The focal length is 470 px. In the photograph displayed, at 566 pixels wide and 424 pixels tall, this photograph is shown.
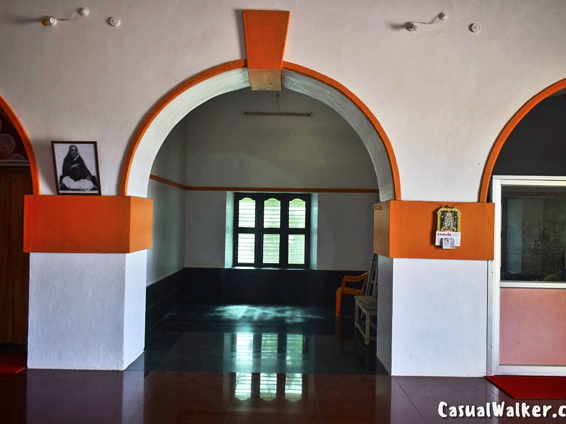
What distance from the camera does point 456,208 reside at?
459cm

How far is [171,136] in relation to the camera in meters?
7.63

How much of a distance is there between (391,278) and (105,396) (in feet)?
9.20

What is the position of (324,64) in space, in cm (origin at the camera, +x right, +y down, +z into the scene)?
(40, -144, 459)

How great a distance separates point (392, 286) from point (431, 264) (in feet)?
1.40

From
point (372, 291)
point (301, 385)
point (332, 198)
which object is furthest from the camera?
point (332, 198)

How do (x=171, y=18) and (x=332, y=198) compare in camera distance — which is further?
(x=332, y=198)

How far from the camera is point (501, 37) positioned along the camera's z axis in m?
4.61

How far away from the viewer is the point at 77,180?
15.0ft

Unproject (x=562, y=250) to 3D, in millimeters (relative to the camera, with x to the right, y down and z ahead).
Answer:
(2853, 398, 4823)

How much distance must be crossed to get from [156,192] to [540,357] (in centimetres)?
515

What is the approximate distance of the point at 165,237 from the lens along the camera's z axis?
7.27m

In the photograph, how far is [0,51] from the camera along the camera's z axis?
4560 millimetres

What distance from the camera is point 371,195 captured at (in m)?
8.74

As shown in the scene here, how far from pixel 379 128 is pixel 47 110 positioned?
10.6ft

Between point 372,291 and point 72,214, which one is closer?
point 72,214

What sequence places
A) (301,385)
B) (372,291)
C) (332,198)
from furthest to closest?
(332,198)
(372,291)
(301,385)

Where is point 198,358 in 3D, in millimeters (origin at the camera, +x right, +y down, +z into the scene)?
(-900, 1559, 5024)

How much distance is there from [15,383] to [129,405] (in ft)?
4.07

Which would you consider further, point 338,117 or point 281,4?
point 338,117

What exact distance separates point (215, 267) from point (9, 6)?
5382mm

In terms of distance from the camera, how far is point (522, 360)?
15.5 ft

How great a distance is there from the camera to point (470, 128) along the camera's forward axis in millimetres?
4624
